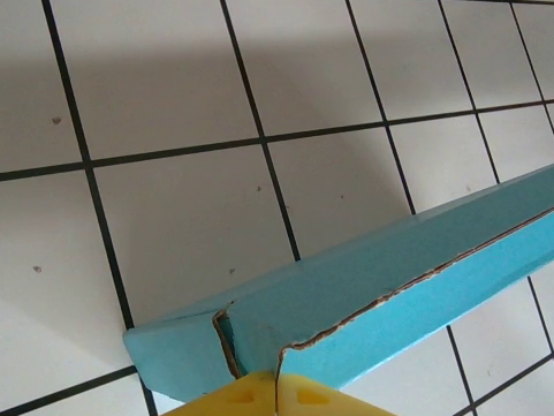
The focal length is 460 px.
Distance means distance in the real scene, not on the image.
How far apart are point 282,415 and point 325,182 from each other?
0.22m

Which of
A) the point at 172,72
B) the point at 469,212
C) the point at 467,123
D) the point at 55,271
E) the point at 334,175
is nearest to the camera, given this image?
the point at 469,212

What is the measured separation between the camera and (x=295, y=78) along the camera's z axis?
0.29m

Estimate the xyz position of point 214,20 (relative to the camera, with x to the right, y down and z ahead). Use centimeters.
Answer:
(-3.7, -11.1, 27.5)

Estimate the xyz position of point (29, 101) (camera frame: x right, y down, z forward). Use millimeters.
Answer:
(-117, -50, 214)

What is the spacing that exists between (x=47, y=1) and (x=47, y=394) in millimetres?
189

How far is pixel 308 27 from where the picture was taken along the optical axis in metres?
0.31

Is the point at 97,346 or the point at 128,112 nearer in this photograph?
the point at 97,346

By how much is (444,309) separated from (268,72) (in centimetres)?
20.1

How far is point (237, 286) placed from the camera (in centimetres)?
24.1

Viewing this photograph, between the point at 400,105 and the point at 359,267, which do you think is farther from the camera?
the point at 400,105

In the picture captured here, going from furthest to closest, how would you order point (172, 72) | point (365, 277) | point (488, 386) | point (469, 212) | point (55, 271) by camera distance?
point (488, 386) → point (172, 72) → point (55, 271) → point (469, 212) → point (365, 277)

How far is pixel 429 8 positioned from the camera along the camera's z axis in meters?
0.37

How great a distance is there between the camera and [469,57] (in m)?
0.39

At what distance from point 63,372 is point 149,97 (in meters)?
0.14

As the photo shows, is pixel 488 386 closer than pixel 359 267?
No

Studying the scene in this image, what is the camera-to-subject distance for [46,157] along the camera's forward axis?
0.696 ft

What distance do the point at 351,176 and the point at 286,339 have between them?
214mm

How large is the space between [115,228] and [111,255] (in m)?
0.01

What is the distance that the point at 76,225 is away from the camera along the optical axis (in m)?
0.21

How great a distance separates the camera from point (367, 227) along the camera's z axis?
29.4 centimetres

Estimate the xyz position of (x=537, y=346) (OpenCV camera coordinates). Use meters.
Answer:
(0.199, 0.106, 0.345)

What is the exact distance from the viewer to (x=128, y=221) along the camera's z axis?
0.731ft
